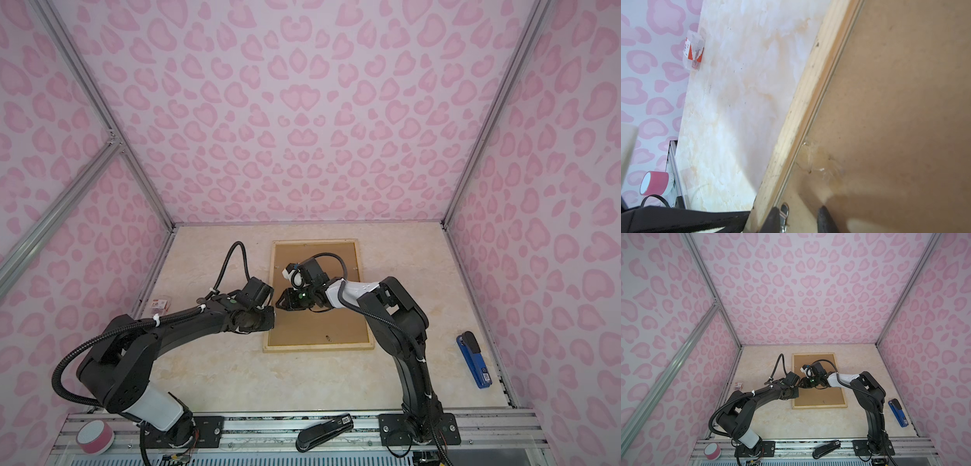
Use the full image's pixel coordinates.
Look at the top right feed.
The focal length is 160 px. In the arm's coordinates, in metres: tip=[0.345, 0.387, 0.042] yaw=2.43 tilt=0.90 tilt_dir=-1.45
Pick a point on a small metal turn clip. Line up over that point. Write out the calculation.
Small metal turn clip: pixel (784, 212)
Going straight down, the gripper lands at: (812, 207)
Gap right in the picture: about -0.026 m
Gap up in the picture: about -0.009 m
Picture right, in the arm's axes = (cos(yaw), sin(yaw)) = (cos(2.43), sin(2.43)) = (-0.757, 0.653)
Picture up, in the arm's axes = (-sin(yaw), cos(yaw)) = (-0.653, -0.757)
Move = gap right * picture right + gap up * picture up = -0.026 * (-0.757, 0.653) + (-0.009) * (-0.653, -0.757) = (0.026, -0.010) m
New position = tip + move = (0.345, 0.387) + (0.026, -0.010) = (0.371, 0.377) m
Distance to move = sqrt(0.026^2 + (-0.010)^2) = 0.028 m
Already lined up (within 0.02 m)? 0.028 >= 0.02, so no
